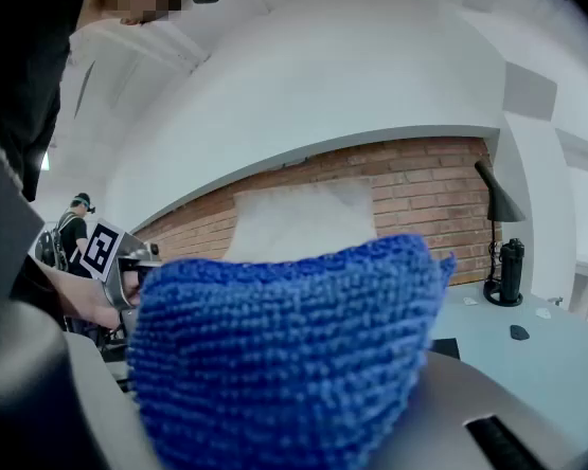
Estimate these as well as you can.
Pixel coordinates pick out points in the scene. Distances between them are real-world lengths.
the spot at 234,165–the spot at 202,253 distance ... 67 cm
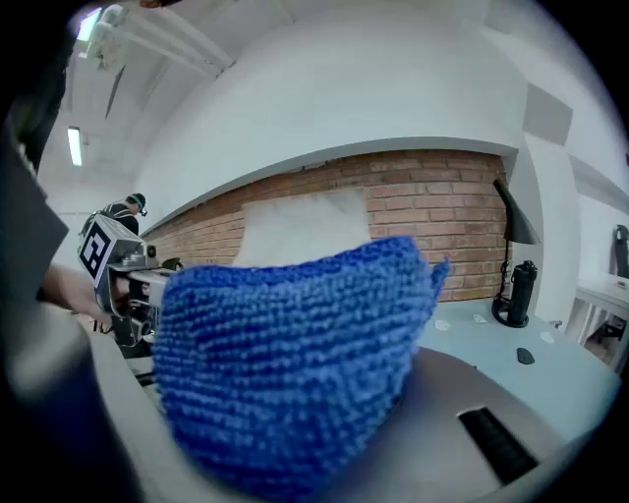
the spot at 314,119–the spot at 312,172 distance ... 25 cm
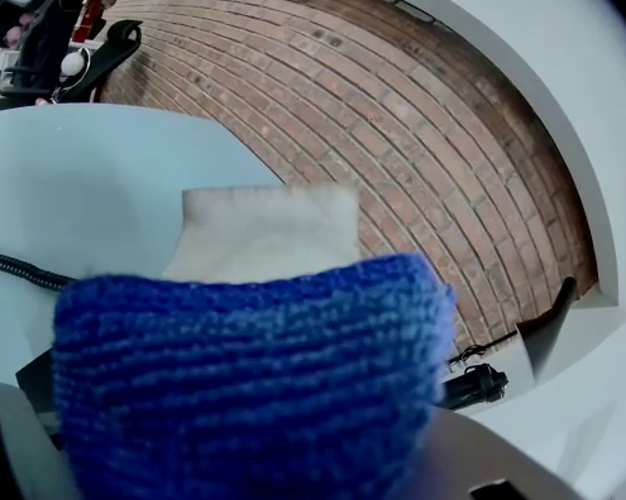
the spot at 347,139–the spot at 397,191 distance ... 20 cm
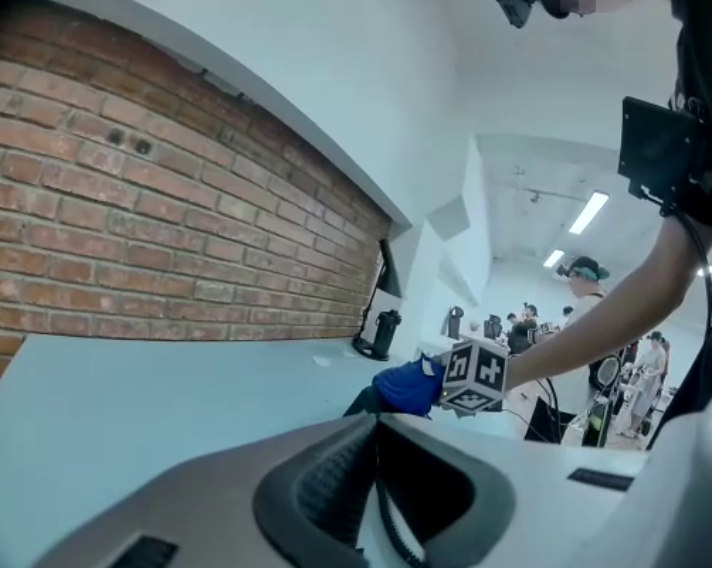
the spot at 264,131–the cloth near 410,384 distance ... 76 cm
